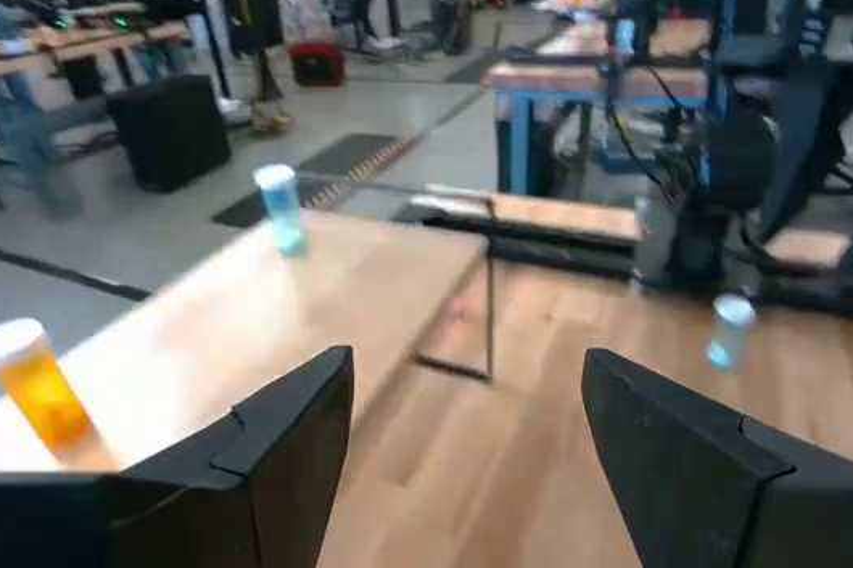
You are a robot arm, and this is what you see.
Q1. Does the cap near [4, 343] lie closer than 39 centimeters to the tips of the claw?
A1. Yep

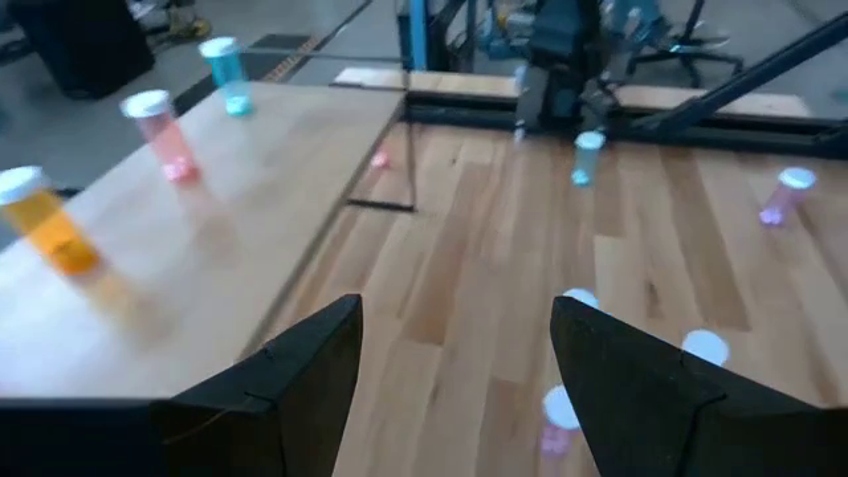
Q2. Does the pink bottle near [146, 106] lie closer than 20 centimeters to the tips of the claw?
A2. Nope

